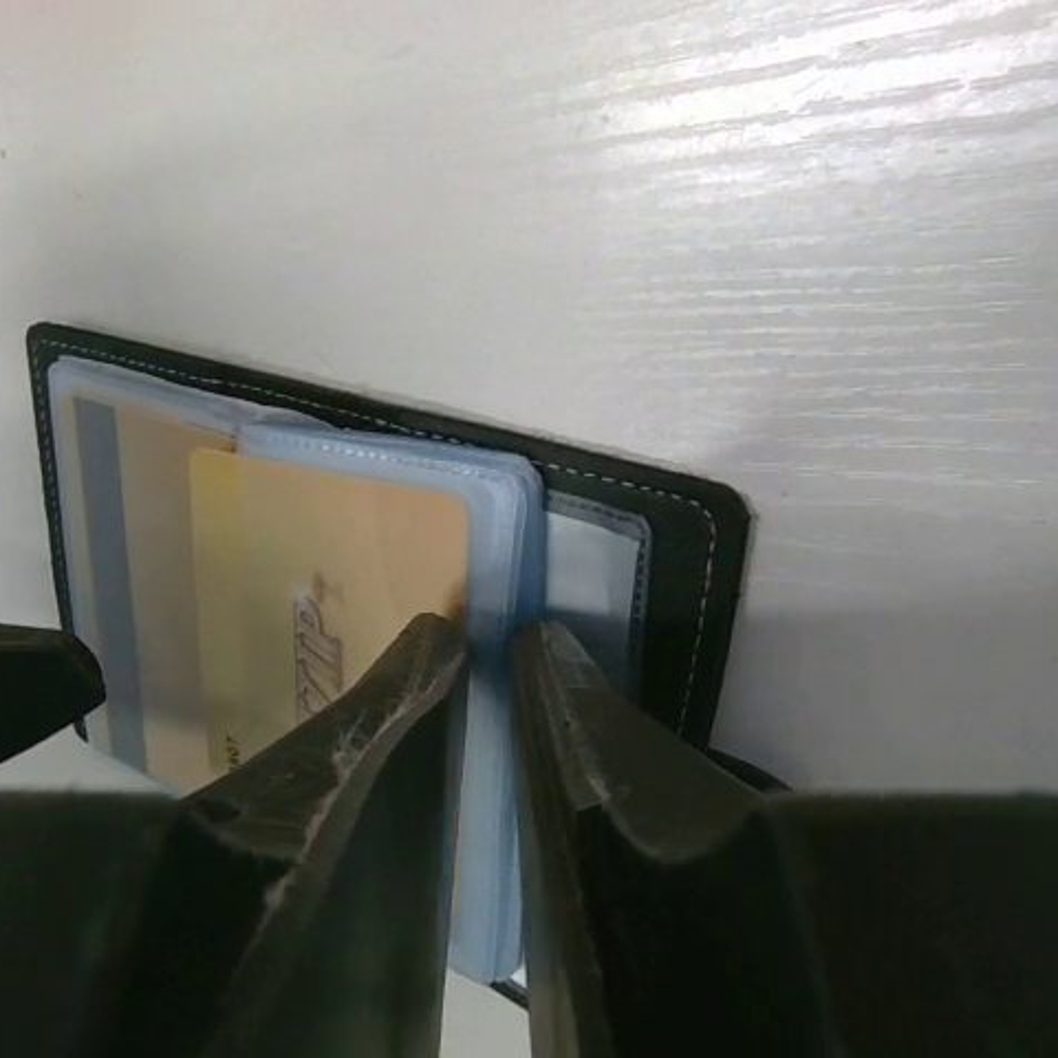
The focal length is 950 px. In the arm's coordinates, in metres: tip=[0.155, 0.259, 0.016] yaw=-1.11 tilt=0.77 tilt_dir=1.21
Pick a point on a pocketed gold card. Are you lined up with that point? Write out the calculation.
Pocketed gold card: at (329, 549)
Where the gripper would land if it went straight down: (495, 638)
Gap right in the picture: about -0.035 m
Gap up in the picture: about 0.008 m
Picture right, in the arm's axes = (cos(yaw), sin(yaw)) = (cos(-1.11), sin(-1.11)) = (0.445, -0.896)
Picture up, in the arm's axes = (-sin(yaw), cos(yaw)) = (0.896, 0.445)
Move = gap right * picture right + gap up * picture up = -0.035 * (0.445, -0.896) + 0.008 * (0.896, 0.445) = (-0.008, 0.035) m
Target = tip + move = (0.155, 0.259) + (-0.008, 0.035) = (0.147, 0.294) m
Length of the move = sqrt((-0.008)^2 + 0.035^2) = 0.036 m
Lined up (within 0.02 m)? 0.036 >= 0.02, so no
